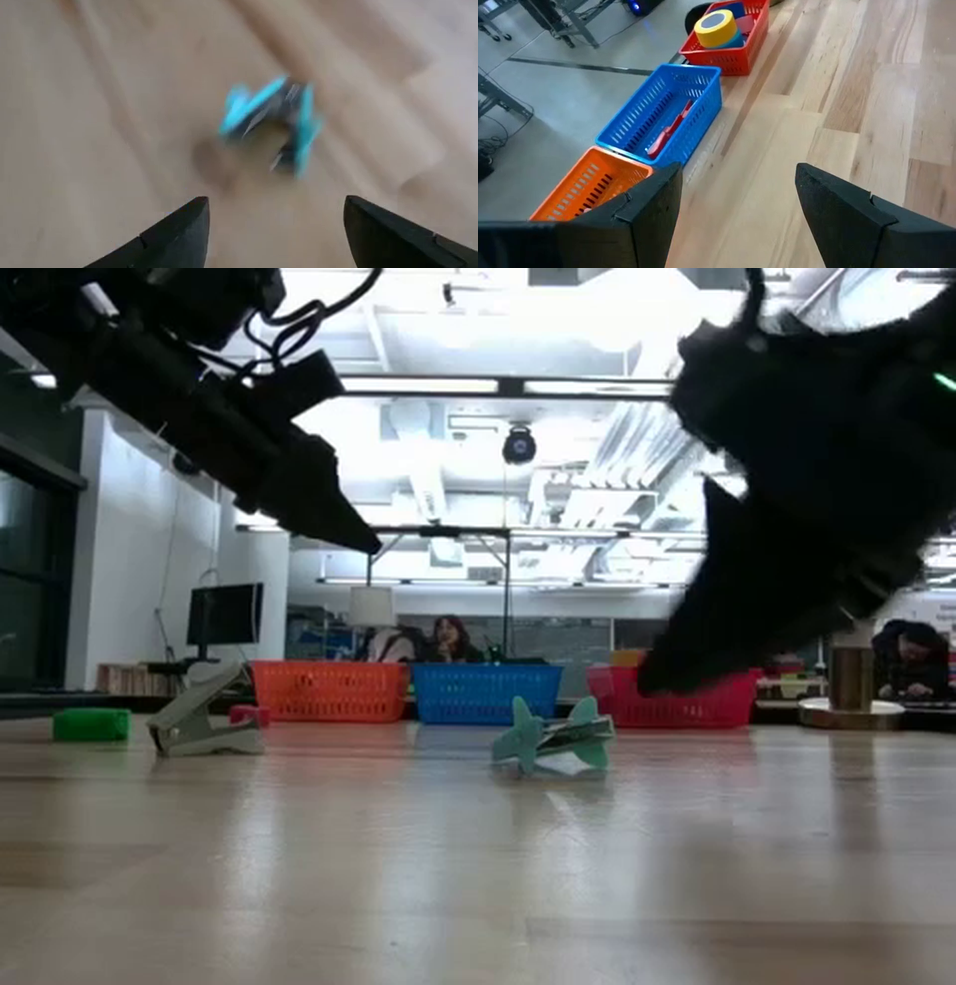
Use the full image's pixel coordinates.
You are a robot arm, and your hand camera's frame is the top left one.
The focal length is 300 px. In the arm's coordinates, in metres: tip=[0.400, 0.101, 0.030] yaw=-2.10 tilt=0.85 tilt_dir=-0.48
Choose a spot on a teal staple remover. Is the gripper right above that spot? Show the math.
Teal staple remover: pixel (270, 118)
Going straight down, the gripper lands at: (279, 235)
Error right in the picture ≈ -0.003 m
Error up in the picture ≈ 0.064 m
Picture right, in the arm's axes = (cos(yaw), sin(yaw)) = (cos(-2.10), sin(-2.10)) = (-0.505, -0.863)
Picture up, in the arm's axes = (-sin(yaw), cos(yaw)) = (0.863, -0.505)
Move = error right * picture right + error up * picture up = -0.003 * (-0.505, -0.863) + 0.064 * (0.863, -0.505) = (0.057, -0.030) m
Target = tip + move = (0.400, 0.101) + (0.057, -0.030) = (0.457, 0.071) m
Length of the move = sqrt(0.057^2 + (-0.030)^2) = 0.064 m
Lined up (within 0.02 m)? 0.064 >= 0.02, so no
